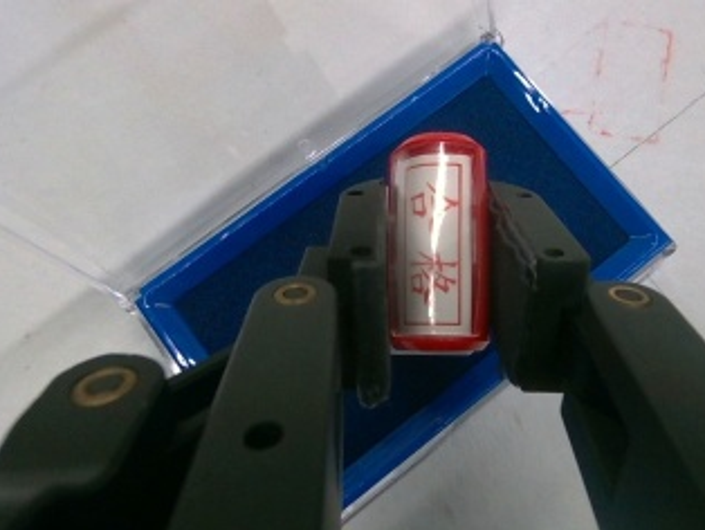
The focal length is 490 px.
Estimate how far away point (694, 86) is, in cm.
16.4
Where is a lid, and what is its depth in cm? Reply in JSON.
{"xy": [126, 115], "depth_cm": 16.3}
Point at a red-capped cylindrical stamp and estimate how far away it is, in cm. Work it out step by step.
Location: (436, 162)
Edges: (438, 133), (438, 351)
Size in pixels = 351 - 133 = 218 px
Real size: about 4.7 cm
Distance = focal length * real size / size in pixels = 490 * 4.7 / 218 = 10.6 cm
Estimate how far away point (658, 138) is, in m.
0.161
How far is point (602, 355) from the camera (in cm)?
7.2
